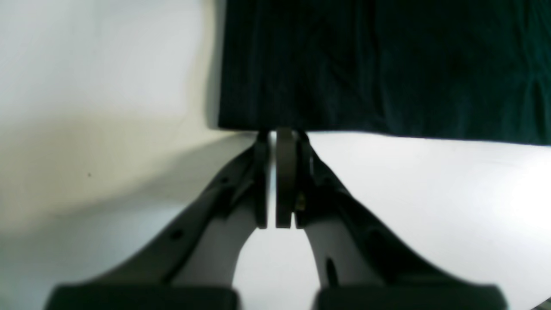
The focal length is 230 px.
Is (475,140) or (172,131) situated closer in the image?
(172,131)

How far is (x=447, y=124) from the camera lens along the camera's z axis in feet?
0.465

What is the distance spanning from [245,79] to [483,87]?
0.150 metres

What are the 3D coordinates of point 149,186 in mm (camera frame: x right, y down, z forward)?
(-62, 14, 110)

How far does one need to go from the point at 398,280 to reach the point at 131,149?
11.5 cm

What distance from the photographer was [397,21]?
133 millimetres

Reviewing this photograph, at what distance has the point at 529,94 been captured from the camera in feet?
0.512

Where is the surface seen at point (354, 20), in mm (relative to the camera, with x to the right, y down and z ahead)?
(41, -75, 127)

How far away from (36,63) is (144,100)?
0.157ft

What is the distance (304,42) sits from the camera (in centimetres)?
12.1

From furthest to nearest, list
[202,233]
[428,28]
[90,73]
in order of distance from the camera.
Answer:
[428,28], [90,73], [202,233]

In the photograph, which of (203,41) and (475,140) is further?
(475,140)

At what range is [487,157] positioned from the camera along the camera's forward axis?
149mm

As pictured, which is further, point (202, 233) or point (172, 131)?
point (172, 131)

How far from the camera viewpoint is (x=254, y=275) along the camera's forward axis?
0.391 ft

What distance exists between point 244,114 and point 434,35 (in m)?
0.124

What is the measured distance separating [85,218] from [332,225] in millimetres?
110

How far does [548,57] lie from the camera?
159 millimetres

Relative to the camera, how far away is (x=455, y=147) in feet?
0.470

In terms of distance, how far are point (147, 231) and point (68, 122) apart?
0.061 metres

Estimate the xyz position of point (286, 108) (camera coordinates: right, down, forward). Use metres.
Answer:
(0.003, -0.025, 0.120)

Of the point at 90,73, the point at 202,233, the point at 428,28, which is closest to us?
the point at 202,233

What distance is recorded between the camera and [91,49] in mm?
105
